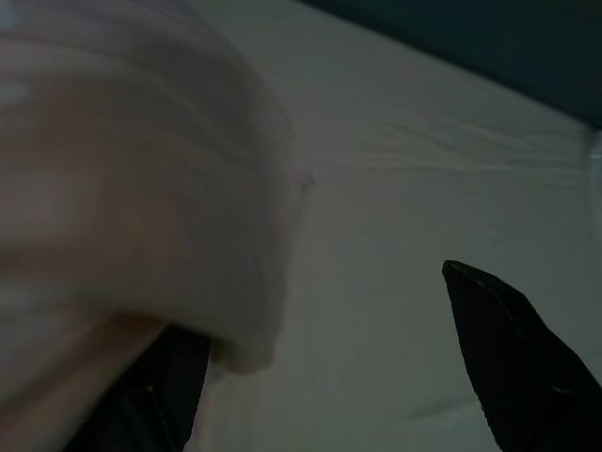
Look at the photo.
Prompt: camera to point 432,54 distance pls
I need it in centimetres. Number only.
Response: 45.7

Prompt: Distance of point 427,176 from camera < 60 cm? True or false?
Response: True.

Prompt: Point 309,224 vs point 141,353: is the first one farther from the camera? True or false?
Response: True.

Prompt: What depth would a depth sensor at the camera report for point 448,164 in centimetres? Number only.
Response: 40.6

